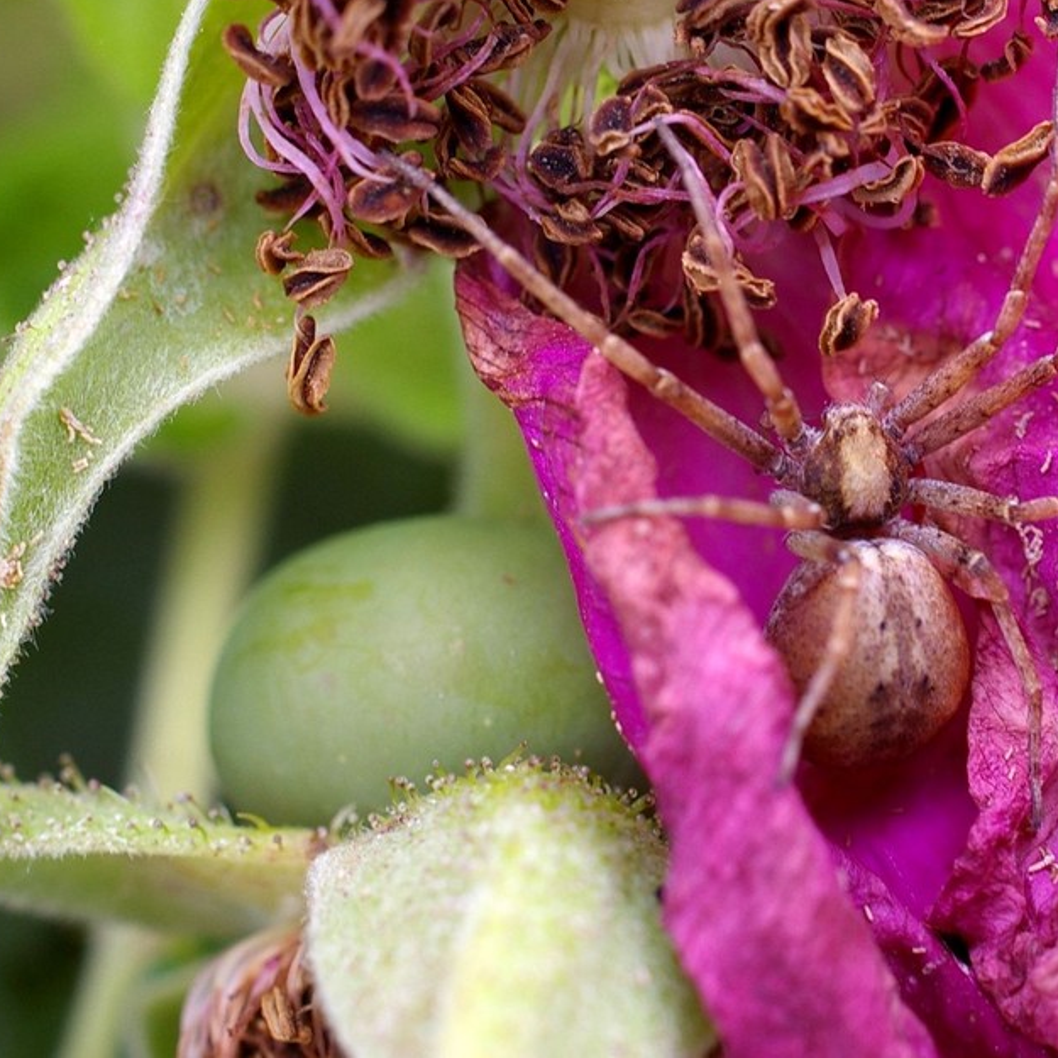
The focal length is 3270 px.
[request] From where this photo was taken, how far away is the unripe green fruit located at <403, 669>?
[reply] 9.0cm.
